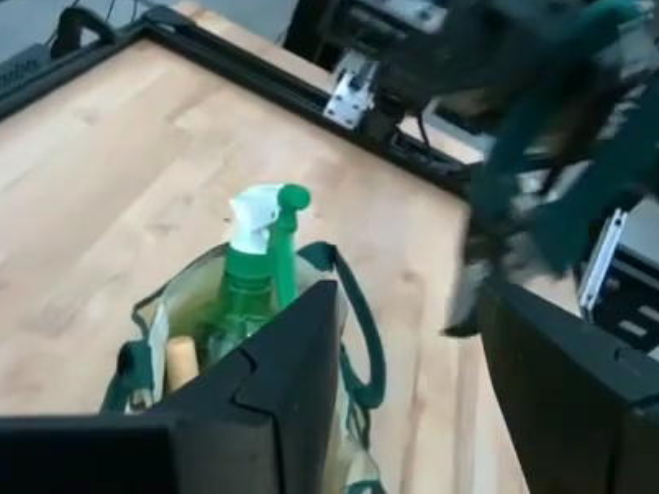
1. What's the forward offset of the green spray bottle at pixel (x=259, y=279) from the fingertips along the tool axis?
0.203 meters in the pointing direction.
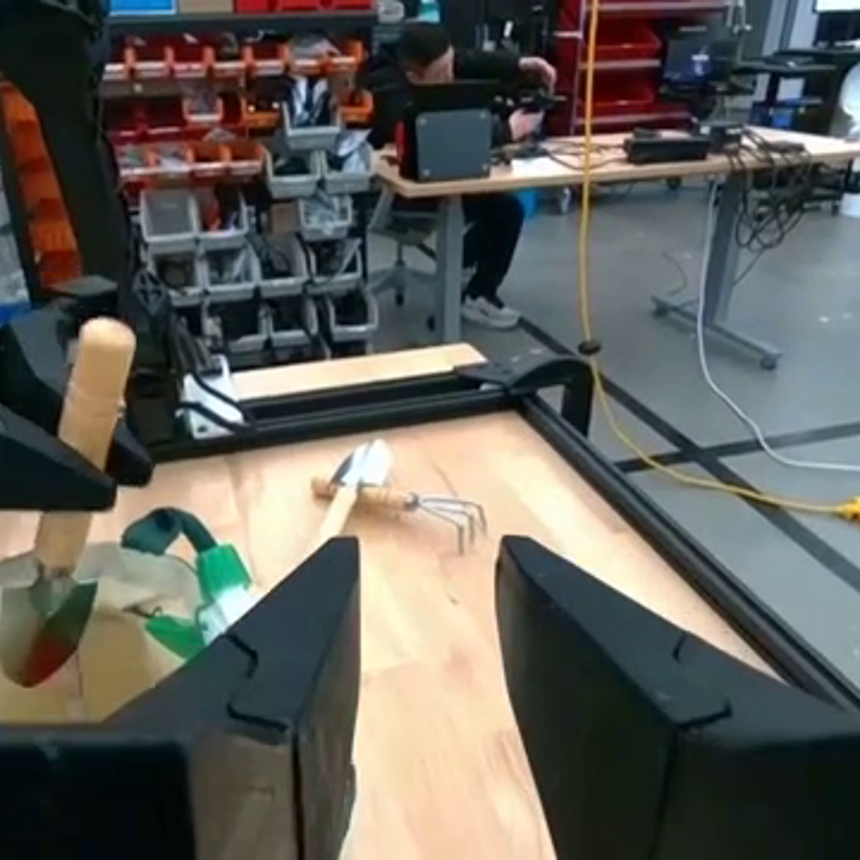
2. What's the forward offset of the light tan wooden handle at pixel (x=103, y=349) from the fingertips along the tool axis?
0.128 meters in the pointing direction.
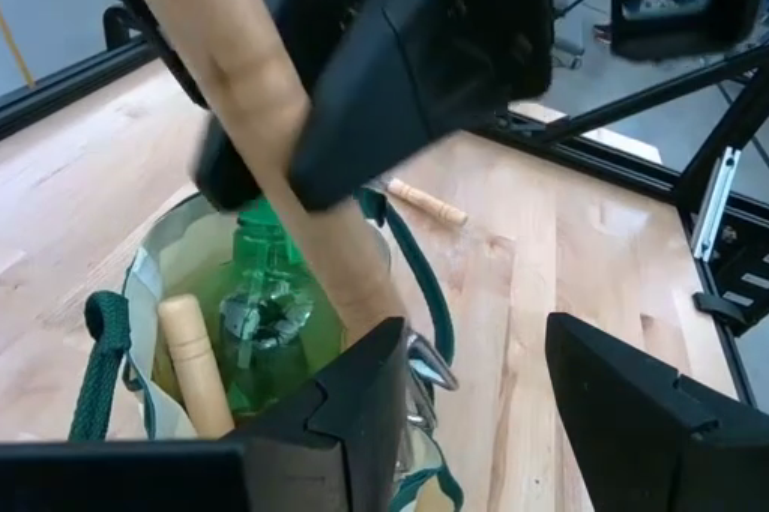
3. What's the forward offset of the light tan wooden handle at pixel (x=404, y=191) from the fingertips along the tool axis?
0.422 meters in the pointing direction.
